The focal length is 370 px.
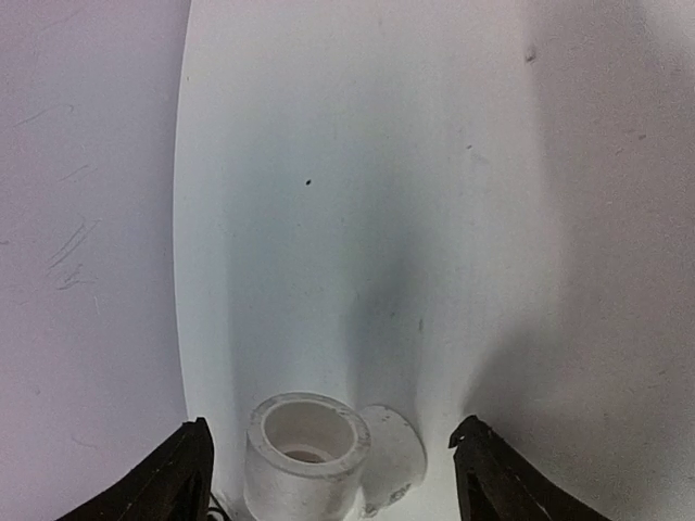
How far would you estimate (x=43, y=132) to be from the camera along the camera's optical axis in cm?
26.8

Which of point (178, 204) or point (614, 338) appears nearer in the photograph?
point (614, 338)

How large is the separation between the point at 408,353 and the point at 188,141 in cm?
28.0

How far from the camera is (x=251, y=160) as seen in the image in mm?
201

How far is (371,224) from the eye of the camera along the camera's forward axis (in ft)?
0.422

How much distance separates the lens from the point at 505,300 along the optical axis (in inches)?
3.55

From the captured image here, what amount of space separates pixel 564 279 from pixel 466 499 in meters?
0.065

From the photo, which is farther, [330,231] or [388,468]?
[330,231]

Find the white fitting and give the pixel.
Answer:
[307, 456]

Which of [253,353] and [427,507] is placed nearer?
[427,507]

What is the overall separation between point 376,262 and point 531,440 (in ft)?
0.252

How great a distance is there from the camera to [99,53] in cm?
28.8

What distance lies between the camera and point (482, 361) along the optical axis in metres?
0.096

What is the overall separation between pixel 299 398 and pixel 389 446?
41mm

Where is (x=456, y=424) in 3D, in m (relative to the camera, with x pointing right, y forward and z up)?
(0.037, 0.102, -0.053)

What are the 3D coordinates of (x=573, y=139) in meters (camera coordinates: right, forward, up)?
(0.056, 0.073, 0.027)

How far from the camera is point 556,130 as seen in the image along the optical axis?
7.6 centimetres

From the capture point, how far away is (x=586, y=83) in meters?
0.068
